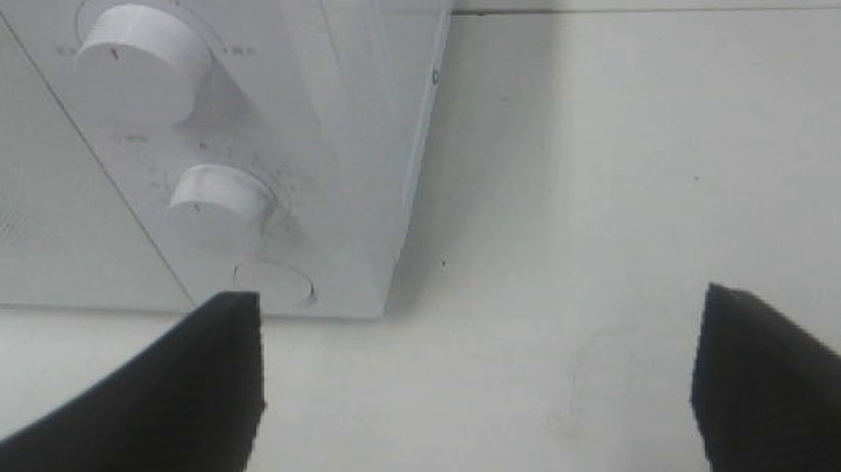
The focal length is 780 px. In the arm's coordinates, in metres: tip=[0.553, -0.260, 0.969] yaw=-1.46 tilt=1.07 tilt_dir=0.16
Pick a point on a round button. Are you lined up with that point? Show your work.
Round button: at (141, 64)
Spot straight below the gripper: below the image
Gap right in the image ≈ -0.104 m
Gap up in the image ≈ 0.120 m
Image right, in the arm's axes = (cos(yaw), sin(yaw)) = (cos(-1.46), sin(-1.46)) = (0.111, -0.994)
Image up, in the arm's axes = (-sin(yaw), cos(yaw)) = (0.994, 0.111)
Move = gap right × image right + gap up × image up = -0.104 × (0.111, -0.994) + 0.120 × (0.994, 0.111) = (0.108, 0.117) m
Goal = tip + move = (0.553, -0.260) + (0.108, 0.117) = (0.661, -0.143) m
Length of the move = √(0.108² + 0.117²) = 0.159 m
Lined up (within 0.02 m)? 0.159 ≥ 0.02, so no
